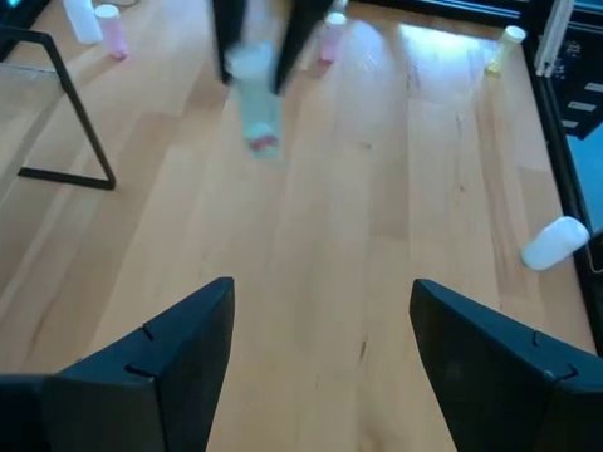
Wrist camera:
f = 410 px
Getting the TCP in line with the black frame rail at (19, 35) takes 197mm to the left and 87mm up.
Relative to the gripper, the white bottle at (563, 237) is on the right.
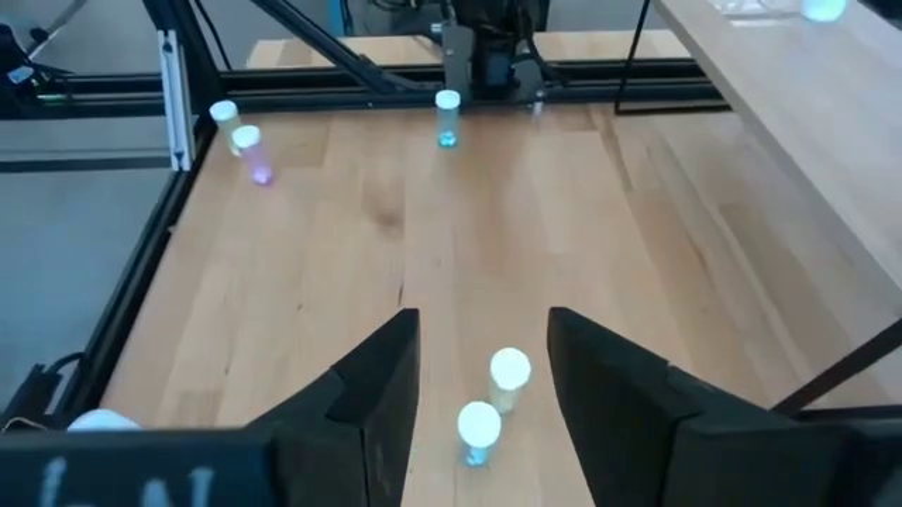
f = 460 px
Getting the TCP in line with the white vial at (509, 366) takes 29mm to the right and 127mm down.
Relative to the gripper, the small bottle at (245, 135) is on the left.
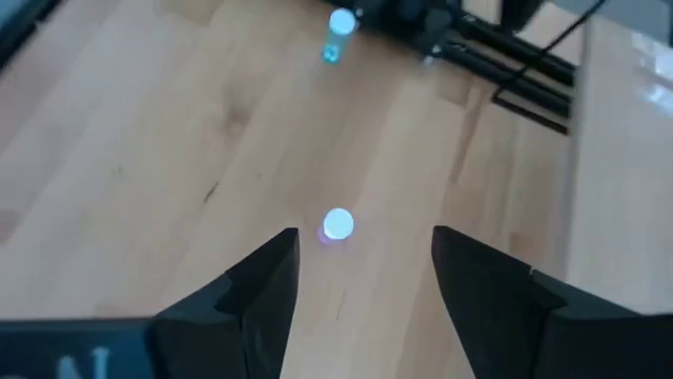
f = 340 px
Getting the TCP in line with the small vial at (342, 19) takes 5mm to the left and 95mm up.
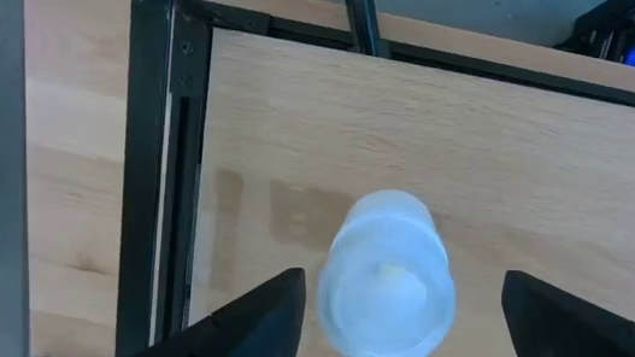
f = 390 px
Getting the TCP in line with the white bottle takes 6mm to the left and 13mm up.
